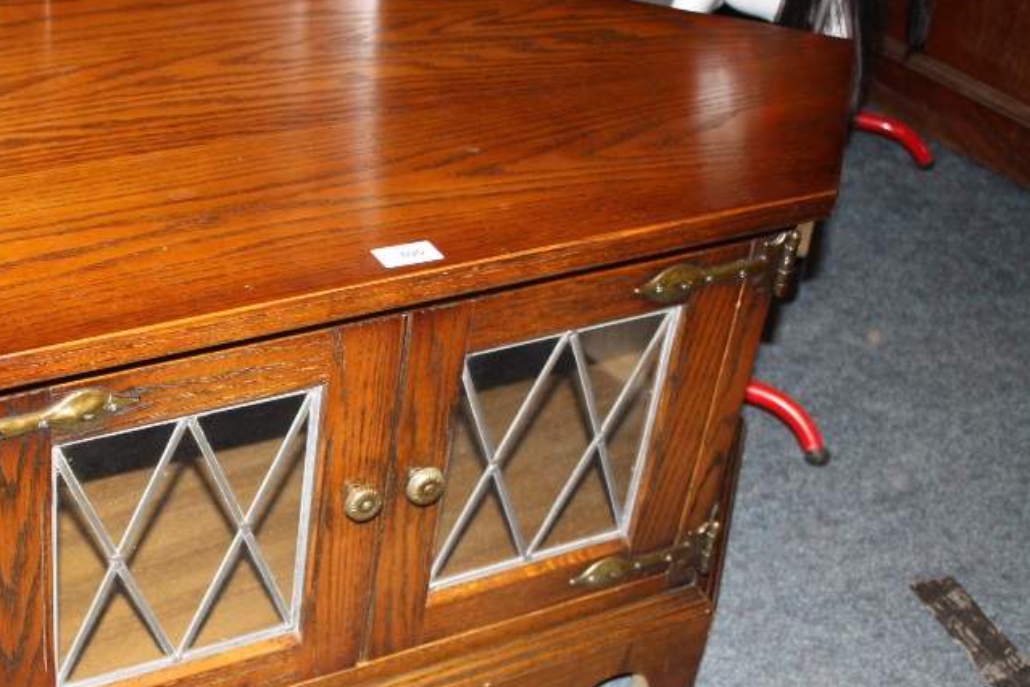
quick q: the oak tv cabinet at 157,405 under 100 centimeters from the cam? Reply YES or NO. NO.
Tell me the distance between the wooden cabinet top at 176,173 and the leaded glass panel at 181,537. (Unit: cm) ~29.2 centimeters.
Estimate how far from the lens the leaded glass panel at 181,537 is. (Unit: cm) ~198.2 centimeters.
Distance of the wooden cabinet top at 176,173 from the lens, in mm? ~1998 millimeters.
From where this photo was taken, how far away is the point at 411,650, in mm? ~2130 millimeters.
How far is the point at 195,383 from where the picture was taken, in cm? ~187.5 centimeters.
